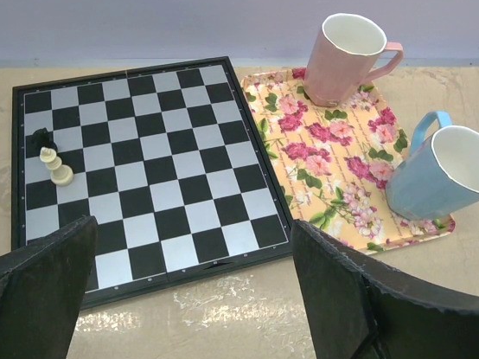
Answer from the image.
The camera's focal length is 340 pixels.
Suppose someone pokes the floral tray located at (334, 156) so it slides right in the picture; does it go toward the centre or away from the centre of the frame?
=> away from the centre
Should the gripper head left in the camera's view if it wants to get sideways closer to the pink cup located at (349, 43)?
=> no
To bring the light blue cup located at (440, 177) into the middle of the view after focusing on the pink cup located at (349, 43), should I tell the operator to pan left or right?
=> right
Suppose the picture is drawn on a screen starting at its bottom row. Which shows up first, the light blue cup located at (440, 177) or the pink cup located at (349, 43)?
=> the light blue cup
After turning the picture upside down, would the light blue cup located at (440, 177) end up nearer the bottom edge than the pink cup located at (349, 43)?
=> no
